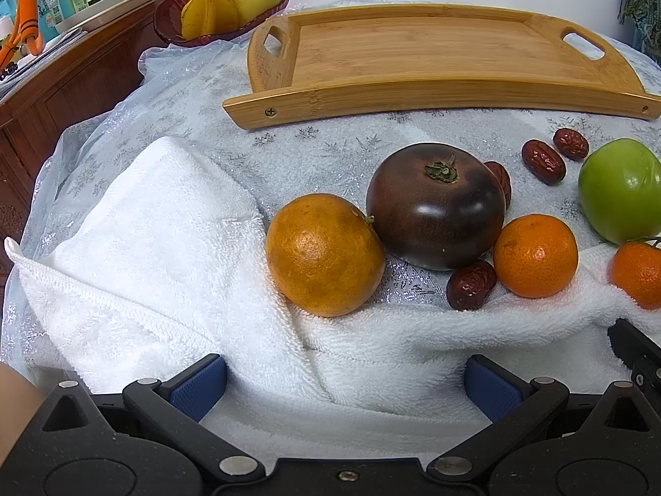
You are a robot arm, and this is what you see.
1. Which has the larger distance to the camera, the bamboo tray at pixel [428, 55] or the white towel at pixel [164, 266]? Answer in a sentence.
The bamboo tray is further away.
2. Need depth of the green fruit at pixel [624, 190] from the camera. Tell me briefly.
Looks like 14 centimeters.
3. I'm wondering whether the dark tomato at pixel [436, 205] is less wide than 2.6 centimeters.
no
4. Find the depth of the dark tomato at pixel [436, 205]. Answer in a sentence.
Its depth is about 14 centimeters.
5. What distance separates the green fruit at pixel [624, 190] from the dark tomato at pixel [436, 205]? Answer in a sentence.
It's about 10 centimeters.
